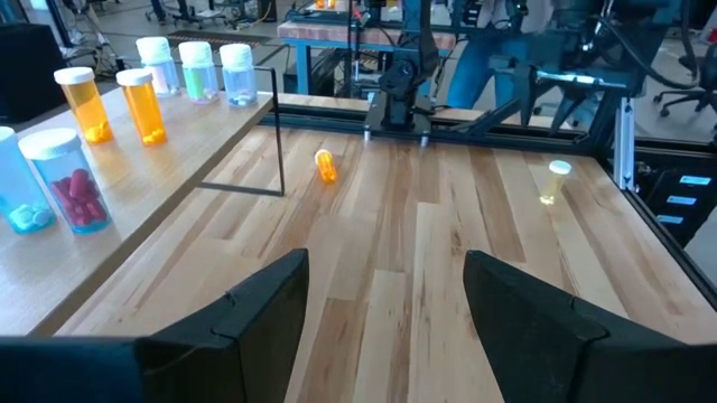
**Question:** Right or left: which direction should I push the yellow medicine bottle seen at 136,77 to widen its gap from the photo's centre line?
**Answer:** left

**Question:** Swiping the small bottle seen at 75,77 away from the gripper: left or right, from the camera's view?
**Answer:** left

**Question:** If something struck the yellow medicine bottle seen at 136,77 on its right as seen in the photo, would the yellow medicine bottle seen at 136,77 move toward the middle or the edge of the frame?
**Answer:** the edge

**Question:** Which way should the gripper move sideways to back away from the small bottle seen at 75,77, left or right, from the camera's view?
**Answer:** right

